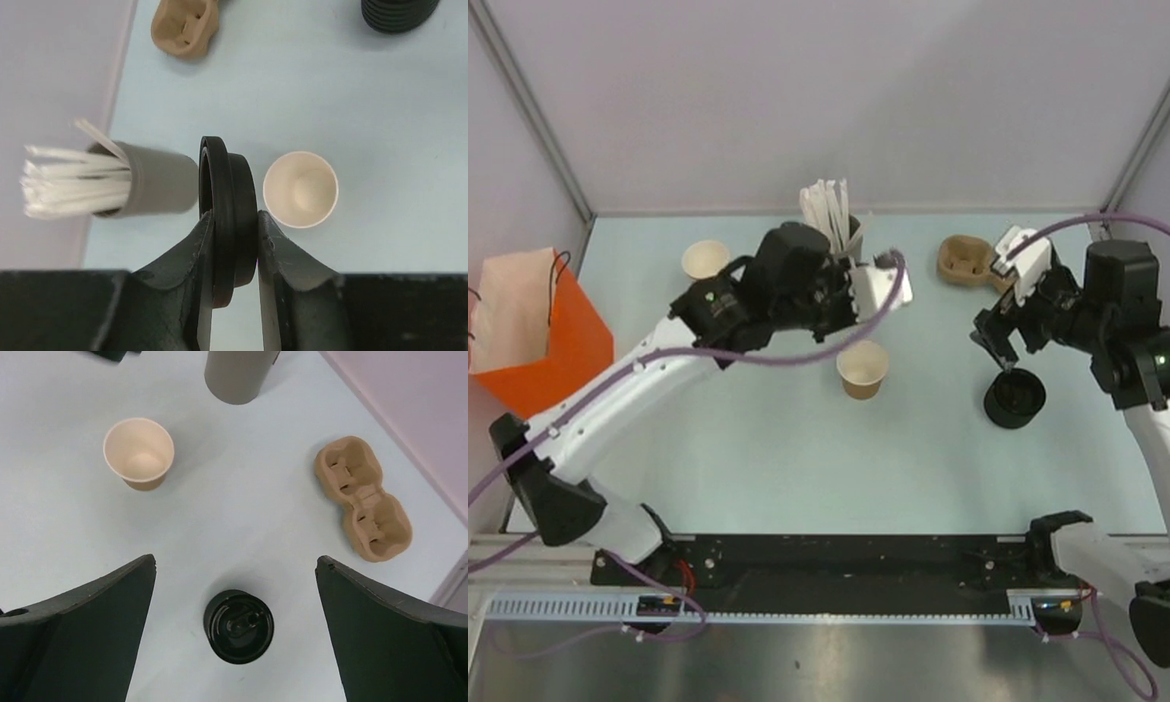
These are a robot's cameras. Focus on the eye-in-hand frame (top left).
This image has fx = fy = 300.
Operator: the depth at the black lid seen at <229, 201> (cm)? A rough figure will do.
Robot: The camera is 13 centimeters from the black lid seen at <229, 201>.
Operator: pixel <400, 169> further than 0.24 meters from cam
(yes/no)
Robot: yes
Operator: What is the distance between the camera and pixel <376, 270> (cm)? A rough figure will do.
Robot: Maybe 38 centimeters.
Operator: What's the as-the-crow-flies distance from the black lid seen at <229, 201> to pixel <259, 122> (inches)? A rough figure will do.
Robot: About 14 inches apart.
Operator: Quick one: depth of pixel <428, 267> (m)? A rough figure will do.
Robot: Approximately 0.36 meters.
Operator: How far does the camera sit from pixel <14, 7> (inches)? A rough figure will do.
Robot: 18 inches or so.
